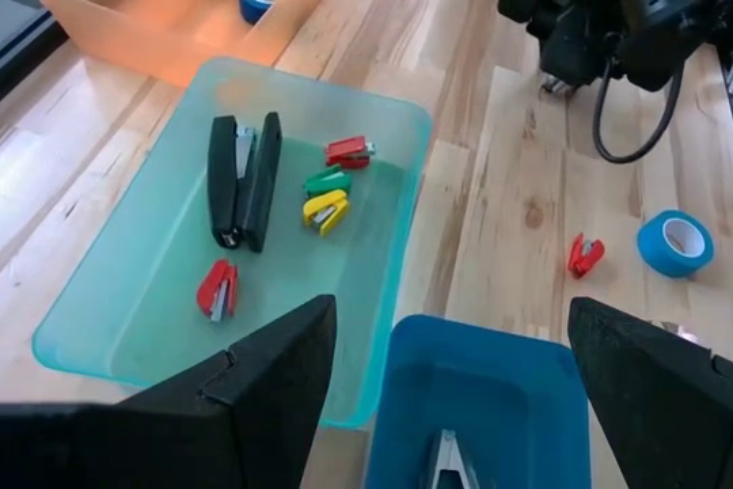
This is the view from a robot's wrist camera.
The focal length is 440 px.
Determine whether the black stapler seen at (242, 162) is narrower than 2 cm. No.
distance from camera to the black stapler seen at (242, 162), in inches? 14.2 in.
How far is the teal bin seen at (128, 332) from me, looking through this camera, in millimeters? 302 mm.
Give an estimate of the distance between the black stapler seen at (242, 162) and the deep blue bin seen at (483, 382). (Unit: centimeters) 26.1 cm.
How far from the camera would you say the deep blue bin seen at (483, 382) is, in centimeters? 33.3 cm.
